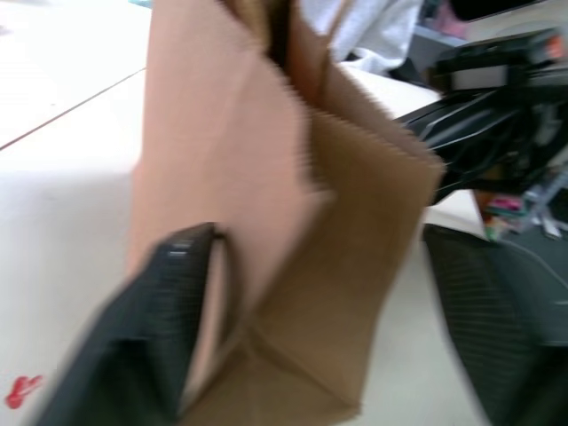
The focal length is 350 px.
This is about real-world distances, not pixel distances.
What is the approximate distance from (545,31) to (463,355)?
12.1cm

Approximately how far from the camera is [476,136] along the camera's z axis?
103mm

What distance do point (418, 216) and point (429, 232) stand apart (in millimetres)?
13

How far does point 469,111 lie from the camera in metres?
0.111

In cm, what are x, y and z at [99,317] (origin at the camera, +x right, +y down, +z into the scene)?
(-3.4, 1.9, 6.4)

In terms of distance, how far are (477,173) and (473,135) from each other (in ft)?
0.049

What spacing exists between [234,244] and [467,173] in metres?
0.075

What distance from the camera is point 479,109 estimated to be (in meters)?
0.113

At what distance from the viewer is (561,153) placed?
134 mm

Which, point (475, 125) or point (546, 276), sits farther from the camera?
point (475, 125)

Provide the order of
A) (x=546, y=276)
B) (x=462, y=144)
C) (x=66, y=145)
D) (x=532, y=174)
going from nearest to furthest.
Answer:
(x=546, y=276)
(x=462, y=144)
(x=532, y=174)
(x=66, y=145)

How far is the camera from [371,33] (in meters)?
0.738

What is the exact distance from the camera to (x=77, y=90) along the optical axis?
1.074 ft

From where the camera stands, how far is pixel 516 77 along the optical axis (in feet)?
0.399

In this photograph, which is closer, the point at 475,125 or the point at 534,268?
the point at 534,268

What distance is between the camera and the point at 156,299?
63 millimetres

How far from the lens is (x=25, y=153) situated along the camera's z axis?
246mm

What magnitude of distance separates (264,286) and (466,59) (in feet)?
0.388

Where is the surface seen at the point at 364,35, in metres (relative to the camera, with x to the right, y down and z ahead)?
(0.175, -0.381, 0.740)

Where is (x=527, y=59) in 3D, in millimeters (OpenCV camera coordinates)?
(85, -53, 119)

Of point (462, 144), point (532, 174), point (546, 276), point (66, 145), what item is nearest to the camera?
point (546, 276)

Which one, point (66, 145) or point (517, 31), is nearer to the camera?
point (517, 31)
